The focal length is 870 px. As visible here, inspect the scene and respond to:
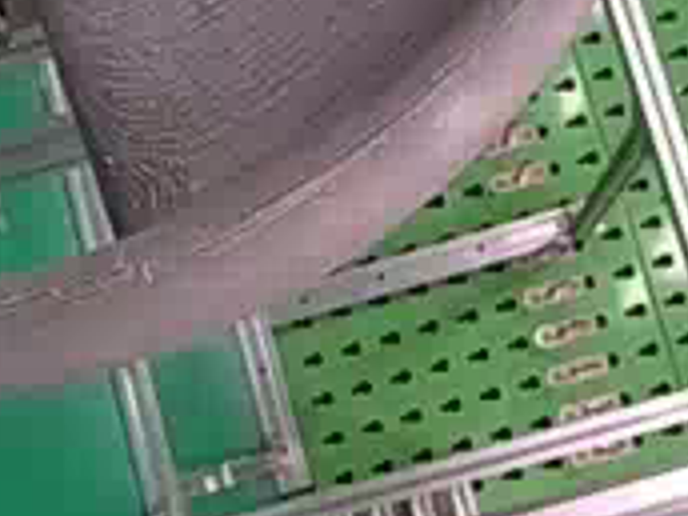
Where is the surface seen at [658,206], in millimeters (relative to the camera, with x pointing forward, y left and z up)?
(1054, -390, 64)

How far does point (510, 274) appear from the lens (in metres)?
1.062

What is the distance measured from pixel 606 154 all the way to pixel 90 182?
0.662m

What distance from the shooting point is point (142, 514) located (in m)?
0.615

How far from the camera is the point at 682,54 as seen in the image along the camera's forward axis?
1.085 m

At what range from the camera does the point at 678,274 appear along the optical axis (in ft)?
3.395

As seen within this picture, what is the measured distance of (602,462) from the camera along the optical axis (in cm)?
100.4

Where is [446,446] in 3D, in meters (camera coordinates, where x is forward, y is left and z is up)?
(1.036, -0.125, -0.230)

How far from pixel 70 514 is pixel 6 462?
0.068 meters

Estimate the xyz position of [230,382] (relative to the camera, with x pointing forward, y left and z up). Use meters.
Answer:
(0.963, 0.125, -0.139)

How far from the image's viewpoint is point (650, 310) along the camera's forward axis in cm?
103.2

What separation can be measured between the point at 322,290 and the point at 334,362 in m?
0.092

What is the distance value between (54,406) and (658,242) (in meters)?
0.769

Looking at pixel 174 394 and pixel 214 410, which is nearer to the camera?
pixel 174 394

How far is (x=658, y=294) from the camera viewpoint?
1.035 m

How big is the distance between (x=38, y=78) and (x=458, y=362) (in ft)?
1.921

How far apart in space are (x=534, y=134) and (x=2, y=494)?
815mm

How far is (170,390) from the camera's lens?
2.455 ft

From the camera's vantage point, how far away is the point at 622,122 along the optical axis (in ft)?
3.537
